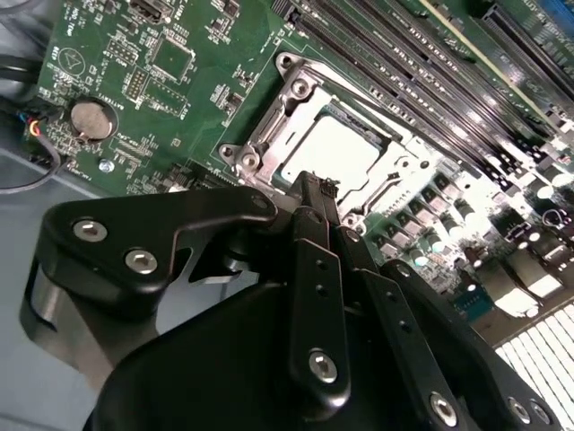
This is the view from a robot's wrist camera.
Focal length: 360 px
In this image, the depth of the point at (230, 237) is roughly 106 millimeters.
The point at (230, 237) and the point at (560, 376) sit about 209 millimeters from each other.
The 3D distance between the point at (434, 400) and the point at (358, 381) comes to 14 millimeters.
Comparing the point at (115, 230) with the point at (350, 212), the object at greater depth is the point at (350, 212).
Between the point at (560, 376) and the point at (358, 381), the one lying at greater depth is the point at (560, 376).
The vector from the point at (383, 118) to the point at (115, 230) has a length of 147 millimeters.
